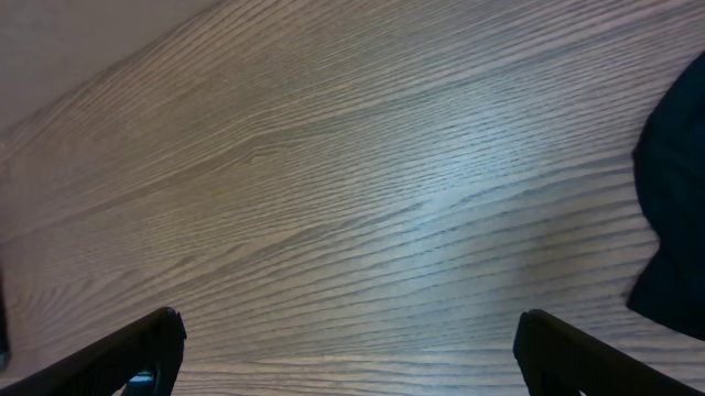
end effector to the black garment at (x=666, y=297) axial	0.112 m
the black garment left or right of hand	right
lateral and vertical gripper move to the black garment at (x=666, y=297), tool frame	0.206 m right / 0.084 m down
